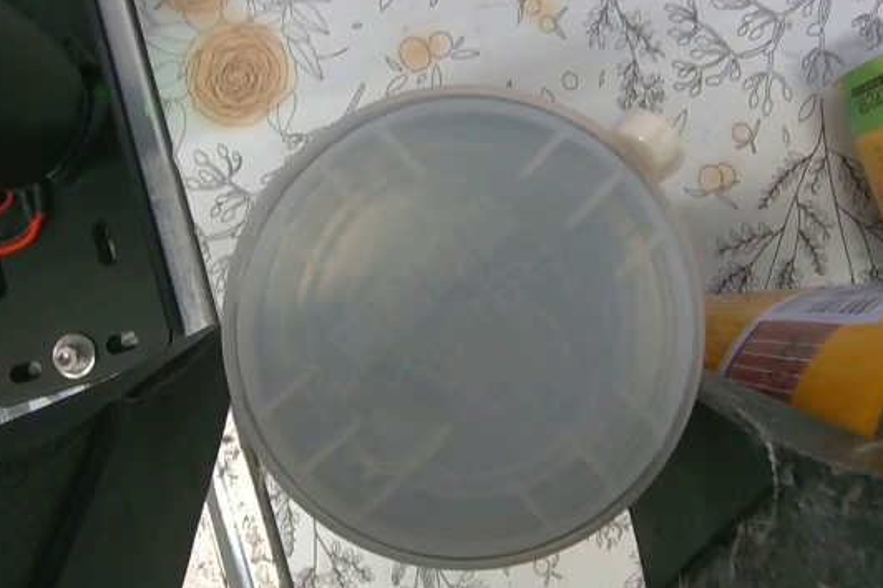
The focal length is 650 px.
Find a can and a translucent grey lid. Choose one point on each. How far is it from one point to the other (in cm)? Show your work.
Can: pixel (850, 352), depth ≈ 9.8 cm
Translucent grey lid: pixel (463, 319), depth ≈ 8.6 cm
Offset across the image ≈ 6.0 cm
Depth offset = 9.8 − 8.6 = 1.2 cm
Distance = √(offset across the image² + depth offset²) = √(6.0² + 1.2²) = 6.1 cm
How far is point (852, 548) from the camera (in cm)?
6.1
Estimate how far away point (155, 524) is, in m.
0.106
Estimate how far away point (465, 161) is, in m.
0.086
